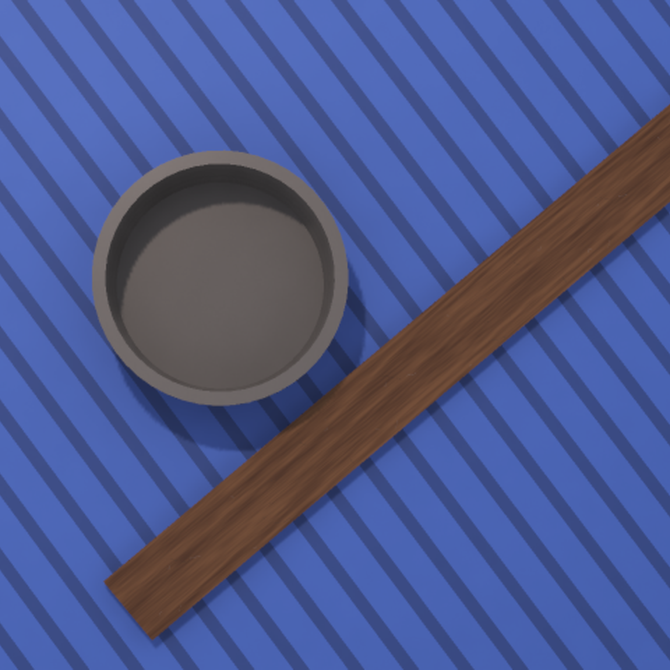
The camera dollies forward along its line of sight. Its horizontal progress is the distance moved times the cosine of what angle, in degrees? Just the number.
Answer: 84
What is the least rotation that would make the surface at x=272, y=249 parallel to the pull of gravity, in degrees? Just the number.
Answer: 90
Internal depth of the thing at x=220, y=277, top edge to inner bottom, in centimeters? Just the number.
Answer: 2.2
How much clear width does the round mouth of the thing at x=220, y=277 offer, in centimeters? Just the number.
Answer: 6.5
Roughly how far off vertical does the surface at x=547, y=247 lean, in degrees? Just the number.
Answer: 90
